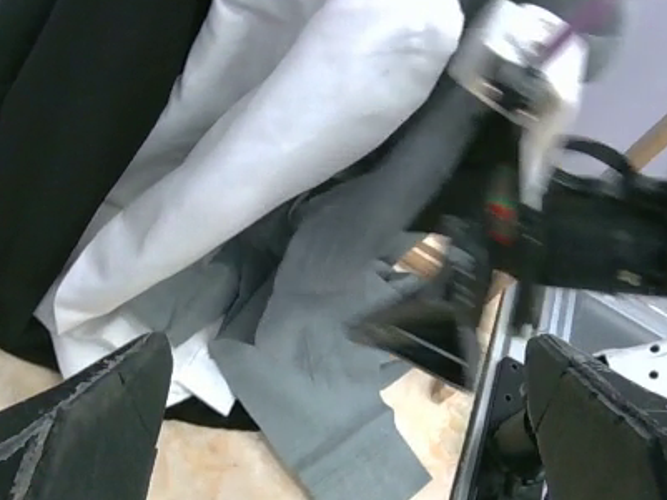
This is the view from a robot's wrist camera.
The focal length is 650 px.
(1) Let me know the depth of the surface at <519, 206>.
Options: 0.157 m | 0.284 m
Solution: 0.284 m
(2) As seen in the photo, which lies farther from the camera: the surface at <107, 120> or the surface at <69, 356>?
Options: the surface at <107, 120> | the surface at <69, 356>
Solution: the surface at <69, 356>
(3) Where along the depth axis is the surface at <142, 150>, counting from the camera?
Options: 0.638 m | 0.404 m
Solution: 0.404 m
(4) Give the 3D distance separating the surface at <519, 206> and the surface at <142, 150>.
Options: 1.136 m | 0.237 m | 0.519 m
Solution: 0.237 m
